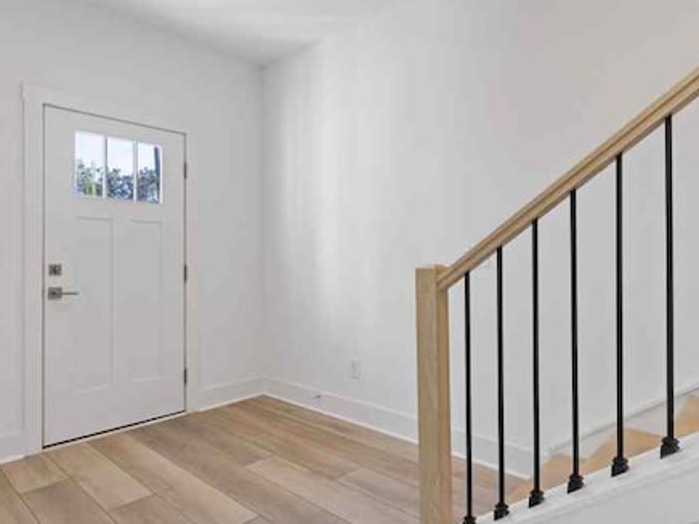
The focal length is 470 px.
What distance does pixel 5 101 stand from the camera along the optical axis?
253 centimetres

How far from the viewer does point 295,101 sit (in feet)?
11.8

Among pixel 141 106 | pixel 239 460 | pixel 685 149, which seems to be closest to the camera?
pixel 685 149

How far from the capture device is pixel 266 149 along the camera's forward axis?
3.85m

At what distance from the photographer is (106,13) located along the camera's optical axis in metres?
2.92

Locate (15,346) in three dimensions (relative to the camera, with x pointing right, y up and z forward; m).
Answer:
(-1.89, -0.48, 2.58)

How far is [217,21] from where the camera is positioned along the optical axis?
3093 mm

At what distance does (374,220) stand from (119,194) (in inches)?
66.2

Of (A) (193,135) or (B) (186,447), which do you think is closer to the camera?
(B) (186,447)

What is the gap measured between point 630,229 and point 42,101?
317 centimetres

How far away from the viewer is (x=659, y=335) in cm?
210

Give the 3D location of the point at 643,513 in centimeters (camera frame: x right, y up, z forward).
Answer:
(66, -57, 112)

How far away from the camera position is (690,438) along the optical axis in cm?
114

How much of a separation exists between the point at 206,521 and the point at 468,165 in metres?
2.17

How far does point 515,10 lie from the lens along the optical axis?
97.3 inches

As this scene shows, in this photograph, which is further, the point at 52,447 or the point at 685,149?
the point at 52,447

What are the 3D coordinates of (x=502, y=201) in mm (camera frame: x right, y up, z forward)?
(798, 324, 2529)

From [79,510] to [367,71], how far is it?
2915 mm

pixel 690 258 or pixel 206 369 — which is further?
pixel 206 369

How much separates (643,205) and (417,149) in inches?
48.3

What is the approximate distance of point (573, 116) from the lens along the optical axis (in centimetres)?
229

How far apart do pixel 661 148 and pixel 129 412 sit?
10.8 ft

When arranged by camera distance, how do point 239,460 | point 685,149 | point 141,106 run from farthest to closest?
point 141,106, point 239,460, point 685,149
